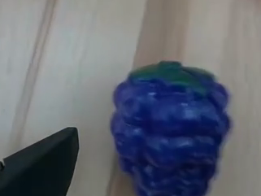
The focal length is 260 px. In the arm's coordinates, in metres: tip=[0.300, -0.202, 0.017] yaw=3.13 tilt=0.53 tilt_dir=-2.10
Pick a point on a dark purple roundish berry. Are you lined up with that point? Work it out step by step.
Dark purple roundish berry: pixel (171, 133)
Spot straight below the gripper: (175, 141)
Gap right in the picture ≈ -0.008 m
Gap up in the picture ≈ 0.004 m
Picture right, in the arm's axes = (cos(yaw), sin(yaw)) = (cos(3.13), sin(3.13)) = (-1.000, 0.012)
Picture up, in the arm's axes = (-sin(yaw), cos(yaw)) = (-0.012, -1.000)
Move = gap right × picture right + gap up × picture up = -0.008 × (-1.000, 0.012) + 0.004 × (-0.012, -1.000) = (0.008, -0.004) m
Goal = tip + move = (0.300, -0.202) + (0.008, -0.004) = (0.308, -0.206) m
Length of the move = √(0.008² + (-0.004)²) = 0.009 m
Lined up (within 0.02 m)? 0.009 < 0.02, so yes
